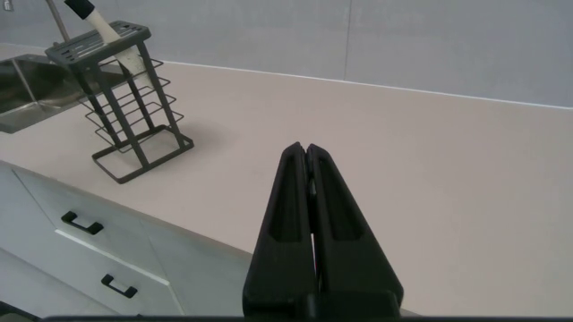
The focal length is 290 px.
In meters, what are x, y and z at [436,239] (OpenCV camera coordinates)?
(0.181, 0.095, 0.345)

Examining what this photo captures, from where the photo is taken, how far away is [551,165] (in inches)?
16.66

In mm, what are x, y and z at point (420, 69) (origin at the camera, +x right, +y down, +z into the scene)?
(315, -210, 674)

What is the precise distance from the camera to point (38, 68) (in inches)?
40.06

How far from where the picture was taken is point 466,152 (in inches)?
17.94

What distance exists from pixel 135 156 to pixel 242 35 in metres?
0.478

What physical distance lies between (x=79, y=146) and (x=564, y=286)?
721 mm

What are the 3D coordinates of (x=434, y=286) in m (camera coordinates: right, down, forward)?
(0.158, 0.134, 0.305)

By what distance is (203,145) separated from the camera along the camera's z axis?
50.6 centimetres

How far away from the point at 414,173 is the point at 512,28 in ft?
1.339

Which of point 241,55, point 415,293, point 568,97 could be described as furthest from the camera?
point 241,55

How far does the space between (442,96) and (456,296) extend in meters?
0.420

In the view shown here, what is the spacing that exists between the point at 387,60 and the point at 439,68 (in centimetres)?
11.6

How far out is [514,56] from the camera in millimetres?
592

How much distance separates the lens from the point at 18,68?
1029 mm

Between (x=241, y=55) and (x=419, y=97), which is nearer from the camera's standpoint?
(x=419, y=97)

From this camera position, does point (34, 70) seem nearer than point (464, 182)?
No

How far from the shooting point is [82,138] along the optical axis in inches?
21.58

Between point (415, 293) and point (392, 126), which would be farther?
point (392, 126)

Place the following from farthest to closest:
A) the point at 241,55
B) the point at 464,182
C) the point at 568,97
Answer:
the point at 241,55, the point at 568,97, the point at 464,182

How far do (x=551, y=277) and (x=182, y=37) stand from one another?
3.148 feet

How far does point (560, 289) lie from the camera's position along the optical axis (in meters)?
0.295

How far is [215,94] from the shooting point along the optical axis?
646mm
